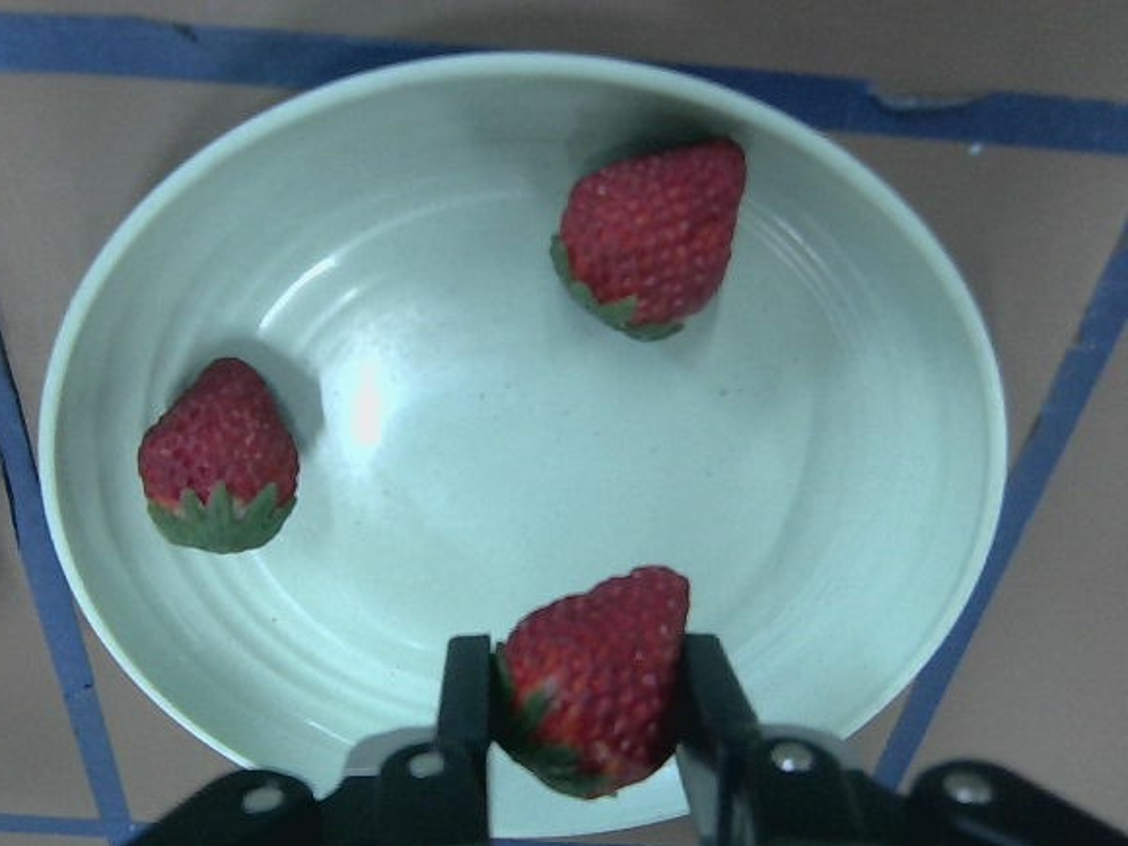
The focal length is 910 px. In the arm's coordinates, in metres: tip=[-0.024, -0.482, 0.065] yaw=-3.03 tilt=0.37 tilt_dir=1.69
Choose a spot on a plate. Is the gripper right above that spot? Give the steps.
Plate: at (798, 452)
Spot straight below the gripper: (586, 684)
Offset right in the picture ≈ 0.049 m
Offset up in the picture ≈ 0.011 m
Picture right, in the arm's axes = (cos(yaw), sin(yaw)) = (cos(-3.03), sin(-3.03)) = (-0.994, -0.111)
Picture up, in the arm's axes = (-sin(yaw), cos(yaw)) = (0.111, -0.994)
Move = offset right × picture right + offset up × picture up = 0.049 × (-0.994, -0.111) + 0.011 × (0.111, -0.994) = (-0.047, -0.016) m
Goal = tip + move = (-0.024, -0.482) + (-0.047, -0.016) = (-0.071, -0.498) m
Distance to move = √((-0.047)² + (-0.016)²) = 0.050 m
Lined up (within 0.02 m)? 0.050 ≥ 0.02, so no
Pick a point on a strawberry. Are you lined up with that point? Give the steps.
Strawberry: at (218, 458)
Spot straight below the gripper: (586, 684)
Offset right in the picture ≈ -0.069 m
Offset up in the picture ≈ 0.027 m
Picture right, in the arm's axes = (cos(yaw), sin(yaw)) = (cos(-3.03), sin(-3.03)) = (-0.994, -0.111)
Picture up, in the arm's axes = (-sin(yaw), cos(yaw)) = (0.111, -0.994)
Move = offset right × picture right + offset up × picture up = -0.069 × (-0.994, -0.111) + 0.027 × (0.111, -0.994) = (0.072, -0.019) m
Goal = tip + move = (-0.024, -0.482) + (0.072, -0.019) = (0.048, -0.501) m
Distance to move = √(0.072² + (-0.019)²) = 0.074 m
Lined up (within 0.02 m)? 0.074 ≥ 0.02, so no
